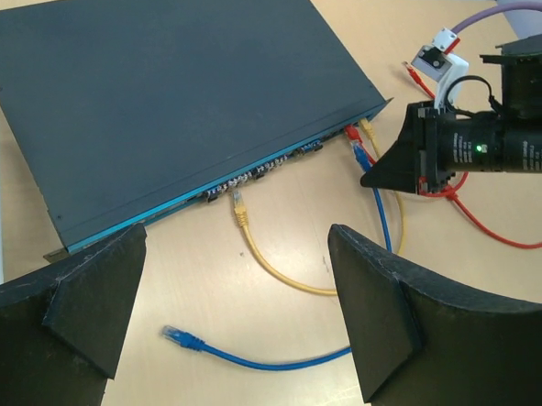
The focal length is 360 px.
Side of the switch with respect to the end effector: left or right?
left
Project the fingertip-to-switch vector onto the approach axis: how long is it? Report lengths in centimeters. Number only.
26.3
